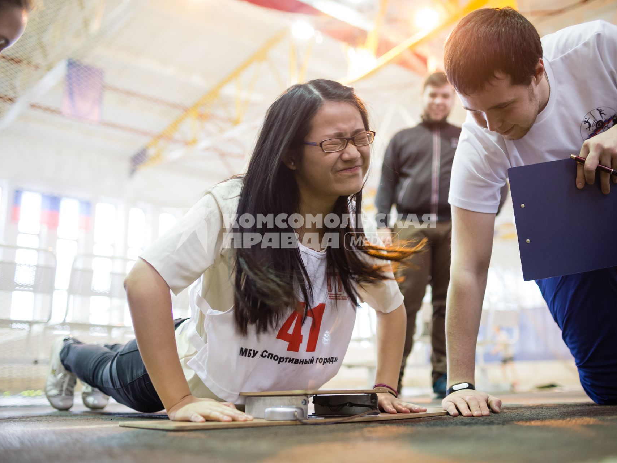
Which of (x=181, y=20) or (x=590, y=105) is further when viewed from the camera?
(x=181, y=20)

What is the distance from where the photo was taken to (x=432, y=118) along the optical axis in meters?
2.51

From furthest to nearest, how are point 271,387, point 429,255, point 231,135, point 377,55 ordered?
point 231,135 → point 377,55 → point 429,255 → point 271,387

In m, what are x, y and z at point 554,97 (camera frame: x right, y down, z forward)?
(0.56, -0.31, 1.17)

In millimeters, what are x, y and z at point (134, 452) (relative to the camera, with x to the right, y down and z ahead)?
(-195, 247, 561)

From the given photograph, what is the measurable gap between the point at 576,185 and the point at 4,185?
23.8 ft

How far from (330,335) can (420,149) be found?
5.12ft

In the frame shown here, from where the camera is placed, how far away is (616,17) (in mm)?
4399

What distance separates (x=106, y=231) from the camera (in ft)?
26.9

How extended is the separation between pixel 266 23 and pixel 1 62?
2.82m

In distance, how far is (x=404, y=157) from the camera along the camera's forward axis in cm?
249

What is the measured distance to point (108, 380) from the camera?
1357 mm

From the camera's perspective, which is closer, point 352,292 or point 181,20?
point 352,292

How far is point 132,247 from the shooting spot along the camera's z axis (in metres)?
8.05

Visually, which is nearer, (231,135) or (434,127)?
(434,127)

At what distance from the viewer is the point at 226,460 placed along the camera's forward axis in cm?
52

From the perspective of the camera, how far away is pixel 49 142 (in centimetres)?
728

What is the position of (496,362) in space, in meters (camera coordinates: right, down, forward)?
(2.65, 1.85, 7.19)

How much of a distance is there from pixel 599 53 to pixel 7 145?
602 centimetres

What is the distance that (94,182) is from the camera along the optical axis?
8.15 m

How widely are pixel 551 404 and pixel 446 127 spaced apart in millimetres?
1483

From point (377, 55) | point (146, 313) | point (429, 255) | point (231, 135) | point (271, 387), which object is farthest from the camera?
point (231, 135)

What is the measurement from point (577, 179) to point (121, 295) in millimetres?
3145
